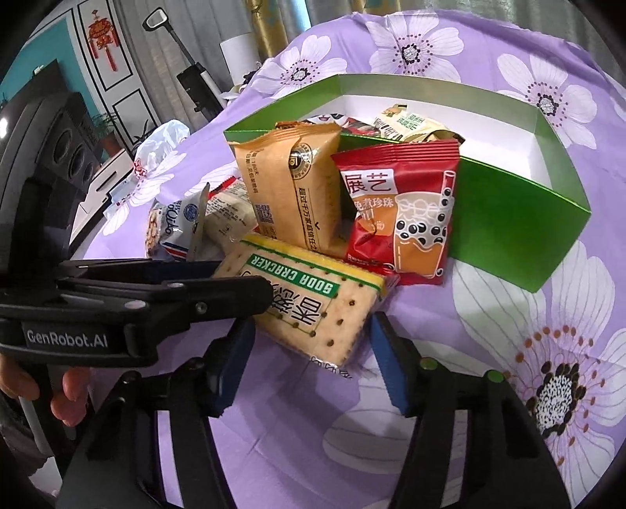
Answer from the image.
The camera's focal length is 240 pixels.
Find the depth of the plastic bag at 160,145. Around 623 mm.
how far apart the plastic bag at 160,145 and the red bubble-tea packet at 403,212 832 mm or so.
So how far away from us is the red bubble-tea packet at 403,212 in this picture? That's 113 mm.
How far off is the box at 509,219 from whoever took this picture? Roughly 90 mm from the viewpoint.
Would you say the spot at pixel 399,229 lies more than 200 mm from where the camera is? Nope.
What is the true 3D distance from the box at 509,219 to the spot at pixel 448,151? Roughly 47 mm.
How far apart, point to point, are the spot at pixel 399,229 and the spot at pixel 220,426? roughly 141 mm
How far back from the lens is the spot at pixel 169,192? Around 280 mm.
